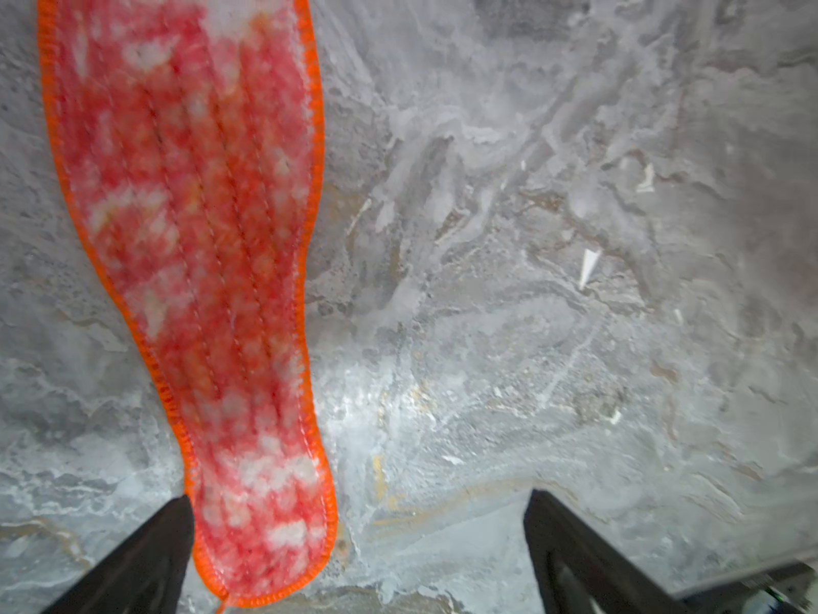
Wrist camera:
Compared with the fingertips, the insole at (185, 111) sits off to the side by 5.0 centimeters to the left.
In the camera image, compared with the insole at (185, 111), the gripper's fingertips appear lower.
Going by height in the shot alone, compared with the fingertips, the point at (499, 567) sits lower.
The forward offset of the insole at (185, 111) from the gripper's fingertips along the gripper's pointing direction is 5.1 centimeters.
